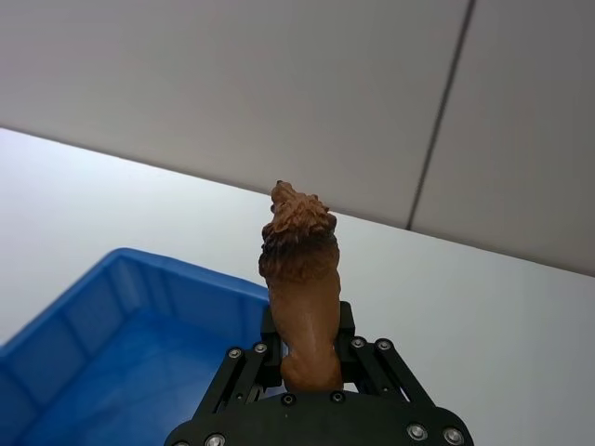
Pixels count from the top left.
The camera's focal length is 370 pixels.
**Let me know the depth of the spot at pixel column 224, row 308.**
0.307 metres

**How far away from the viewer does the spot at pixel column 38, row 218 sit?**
0.466 metres

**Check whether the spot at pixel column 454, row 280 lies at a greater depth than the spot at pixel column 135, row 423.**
yes

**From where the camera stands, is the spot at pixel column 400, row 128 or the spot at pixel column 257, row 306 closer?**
the spot at pixel column 257, row 306

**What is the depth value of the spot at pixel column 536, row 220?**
0.406 metres

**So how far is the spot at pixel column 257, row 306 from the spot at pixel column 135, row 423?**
0.124 metres

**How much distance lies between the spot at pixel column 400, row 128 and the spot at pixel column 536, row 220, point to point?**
0.184 metres

